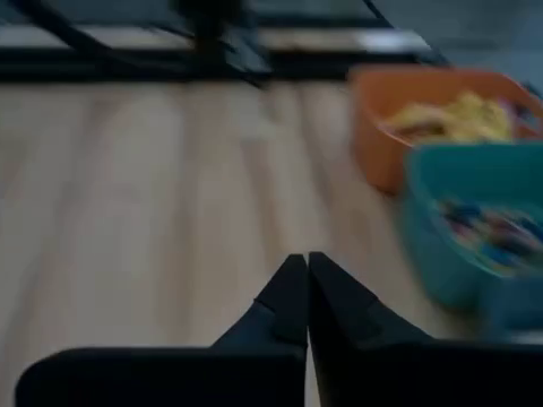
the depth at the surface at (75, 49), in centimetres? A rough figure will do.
About 48 centimetres
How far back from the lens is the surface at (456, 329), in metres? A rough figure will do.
About 0.31 metres
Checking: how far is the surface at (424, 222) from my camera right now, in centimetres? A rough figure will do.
About 30 centimetres
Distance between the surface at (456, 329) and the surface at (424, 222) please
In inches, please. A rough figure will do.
About 4 inches
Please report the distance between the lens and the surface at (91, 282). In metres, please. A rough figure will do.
About 0.31 metres
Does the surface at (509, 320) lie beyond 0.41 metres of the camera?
No
